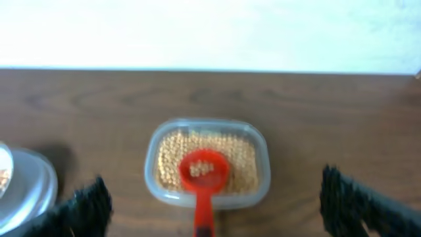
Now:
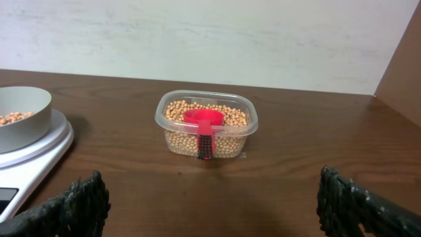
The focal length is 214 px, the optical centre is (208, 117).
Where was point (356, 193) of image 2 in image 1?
on the gripper
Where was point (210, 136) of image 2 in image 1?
[209, 229]
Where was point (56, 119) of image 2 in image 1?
[32, 170]
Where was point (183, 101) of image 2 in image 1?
[179, 135]
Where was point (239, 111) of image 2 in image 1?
[248, 145]
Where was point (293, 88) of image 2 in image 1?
[315, 71]
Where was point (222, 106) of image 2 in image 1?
[227, 139]
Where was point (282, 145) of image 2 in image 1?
[297, 177]
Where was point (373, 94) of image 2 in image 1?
[415, 74]
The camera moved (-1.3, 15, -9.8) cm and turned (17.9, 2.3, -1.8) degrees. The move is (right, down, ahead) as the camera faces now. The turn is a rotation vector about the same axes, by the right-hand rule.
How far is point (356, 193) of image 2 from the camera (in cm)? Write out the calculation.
Same point in image 1: it moves with the camera, so can't triangulate
Estimated depth ≈ 7.3 cm
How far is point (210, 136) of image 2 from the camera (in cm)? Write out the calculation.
Same point in image 1: (209, 229)
Lens distortion: small
With the camera's turn undone = (209, 229) rotated by (-17.9, -2.3, 1.8) degrees = (194, 335)
Shift in y = 335 − 136 = 199 px
Pixels from centre = 335 − 117 = 218 px
Depth = (focal length × move down − pixels from centre × move ahead) ÷ shift = (214 × 15 − 218 × (-9.8)) ÷ 199 = (3210 − (-2136.4)) ÷ 199 = 5346.4 ÷ 199 = 26.9 cm
